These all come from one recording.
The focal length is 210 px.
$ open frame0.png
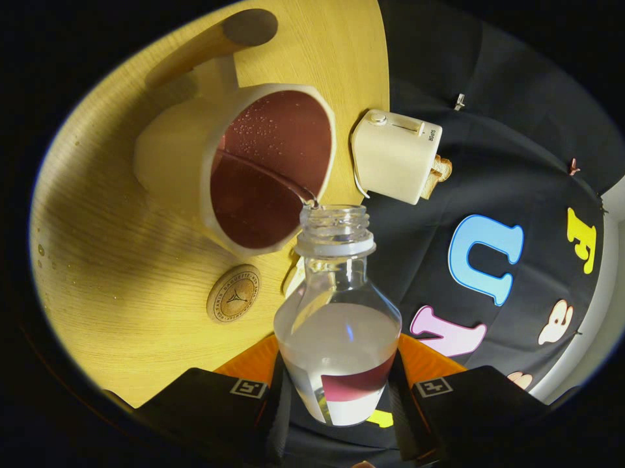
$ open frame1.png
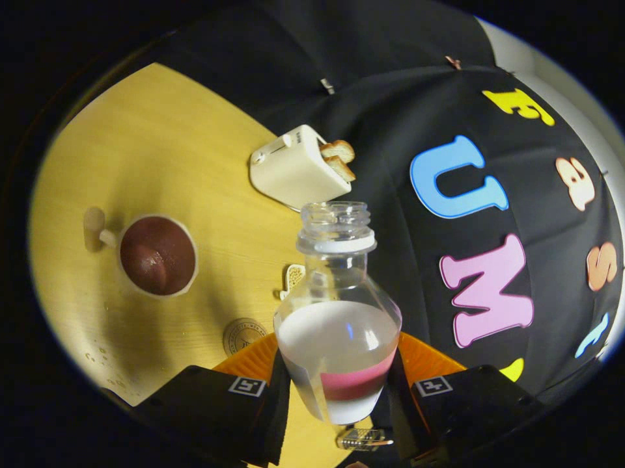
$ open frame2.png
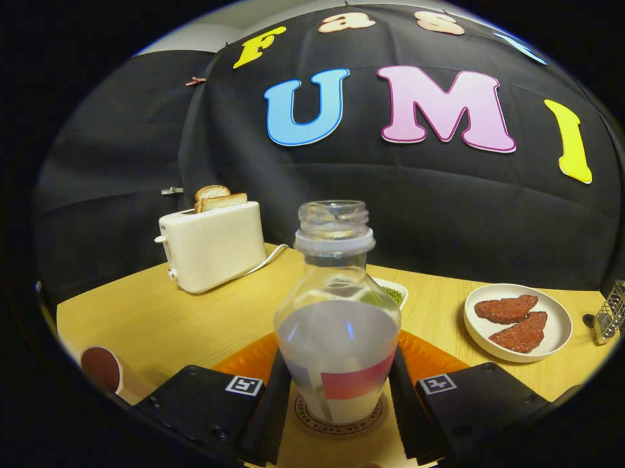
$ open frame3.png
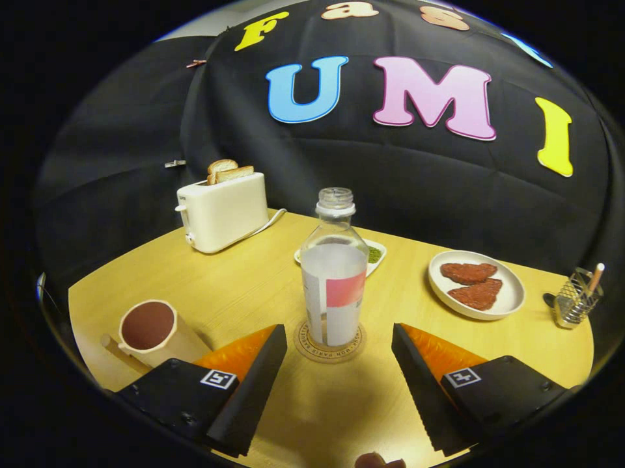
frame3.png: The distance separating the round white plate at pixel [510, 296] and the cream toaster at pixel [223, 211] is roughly 23.4 inches.
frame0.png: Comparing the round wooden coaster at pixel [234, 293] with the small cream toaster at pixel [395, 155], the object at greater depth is the small cream toaster.
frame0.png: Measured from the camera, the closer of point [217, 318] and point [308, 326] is point [308, 326].
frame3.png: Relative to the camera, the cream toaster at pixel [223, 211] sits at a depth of 17.5 inches.
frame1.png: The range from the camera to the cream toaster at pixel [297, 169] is 16.1 inches.
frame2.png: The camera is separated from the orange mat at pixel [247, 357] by 3.8 inches.
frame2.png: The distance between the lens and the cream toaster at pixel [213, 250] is 14.8 inches.
